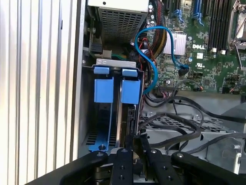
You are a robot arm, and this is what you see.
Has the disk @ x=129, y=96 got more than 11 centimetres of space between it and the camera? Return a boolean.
True
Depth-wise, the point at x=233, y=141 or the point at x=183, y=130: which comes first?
The point at x=233, y=141
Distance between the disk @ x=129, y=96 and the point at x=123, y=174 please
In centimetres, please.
Approximately 10 centimetres
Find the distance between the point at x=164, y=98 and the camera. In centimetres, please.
Approximately 31 centimetres
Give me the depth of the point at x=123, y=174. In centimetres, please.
Approximately 8 centimetres
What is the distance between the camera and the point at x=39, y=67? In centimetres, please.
Approximately 30 centimetres
